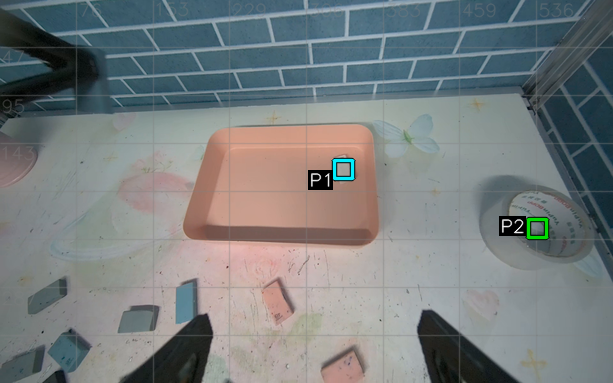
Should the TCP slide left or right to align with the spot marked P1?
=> right
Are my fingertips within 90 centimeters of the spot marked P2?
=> yes
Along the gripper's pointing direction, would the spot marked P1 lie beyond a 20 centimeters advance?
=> yes
